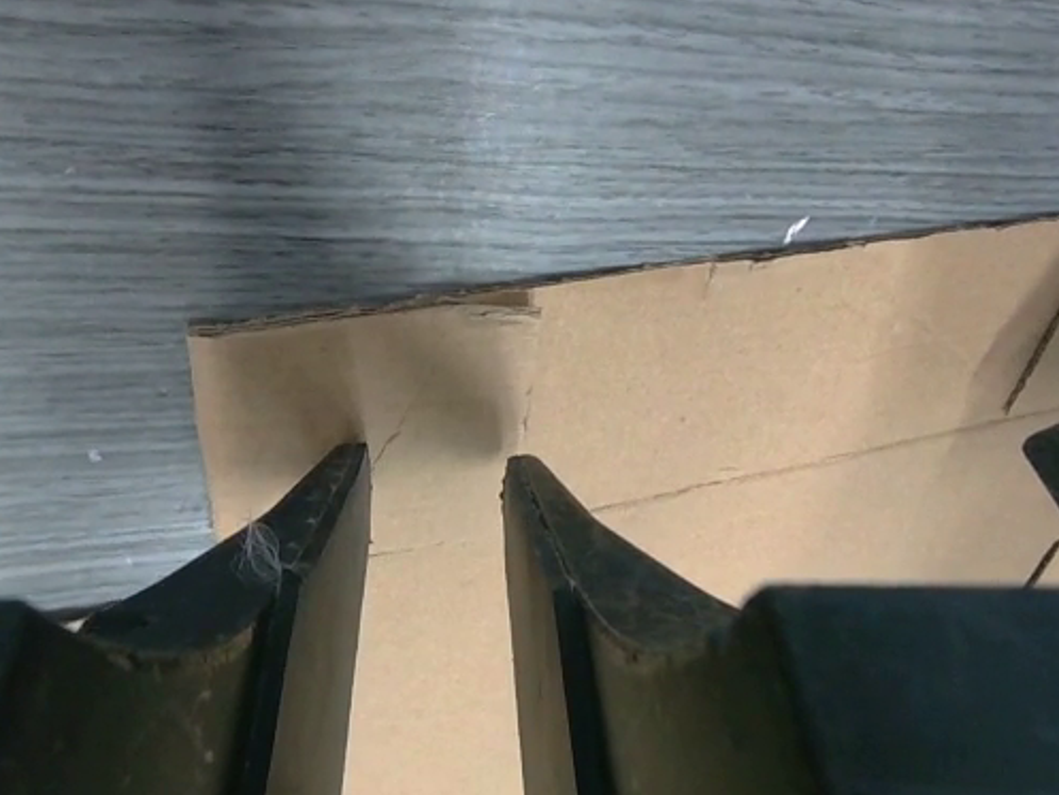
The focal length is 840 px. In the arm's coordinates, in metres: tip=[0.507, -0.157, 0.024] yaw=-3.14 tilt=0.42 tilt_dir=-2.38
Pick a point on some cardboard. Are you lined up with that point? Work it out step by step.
Cardboard: at (789, 418)
Where the gripper would land: (414, 431)
Error right in the image ≈ 0.088 m
Error up in the image ≈ -0.016 m
Image right, in the arm's axes = (cos(yaw), sin(yaw)) = (cos(-3.14), sin(-3.14)) = (-1.000, -0.002)
Image up, in the arm's axes = (-sin(yaw), cos(yaw)) = (0.002, -1.000)
Move = error right · image right + error up · image up = 0.088 · (-1.000, -0.002) + (-0.016) · (0.002, -1.000) = (-0.088, 0.016) m
Target = tip + move = (0.507, -0.157) + (-0.088, 0.016) = (0.419, -0.141) m
Length of the move = √((-0.088)² + 0.016²) = 0.089 m
Lined up (within 0.02 m)? 0.089 ≥ 0.02, so no
